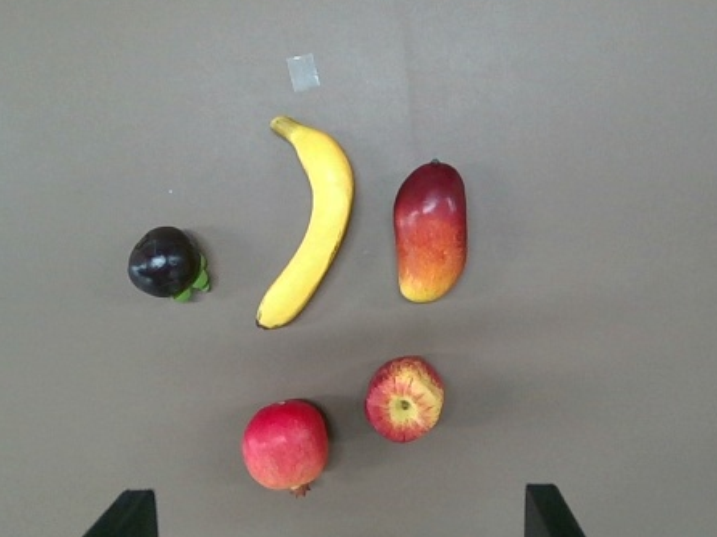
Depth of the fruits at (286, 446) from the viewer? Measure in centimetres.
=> 54.2 cm.
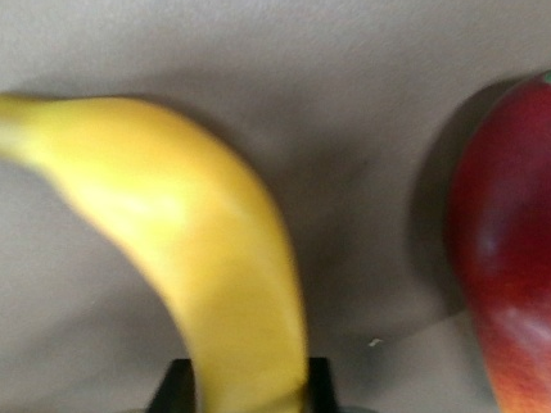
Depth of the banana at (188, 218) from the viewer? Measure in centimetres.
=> 12.1 cm.
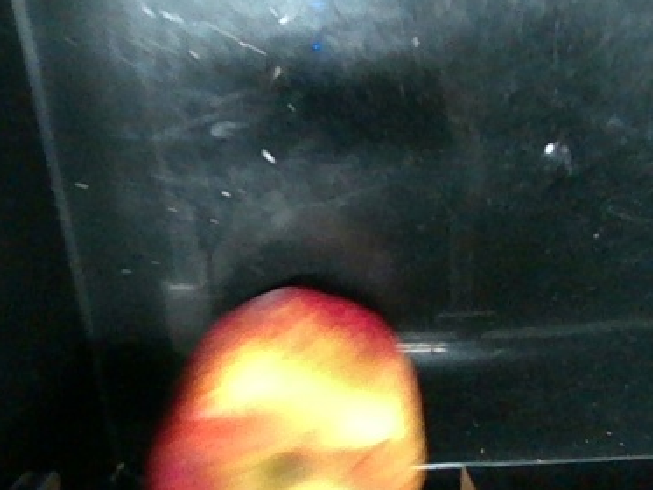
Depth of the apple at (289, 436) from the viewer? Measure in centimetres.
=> 17.6 cm.
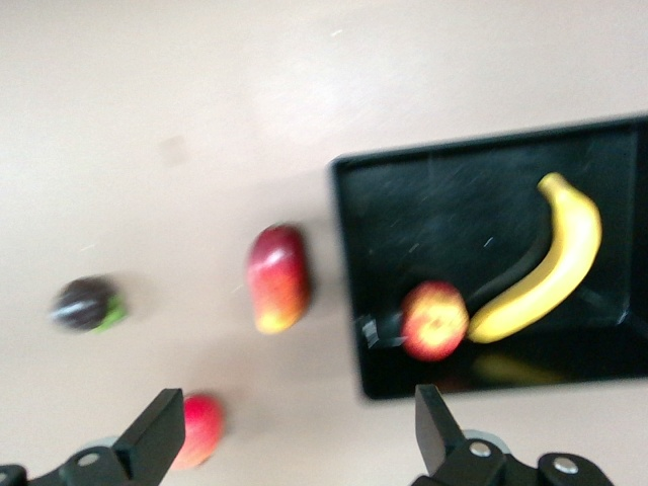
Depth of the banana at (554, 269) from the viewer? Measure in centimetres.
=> 40.2 cm.
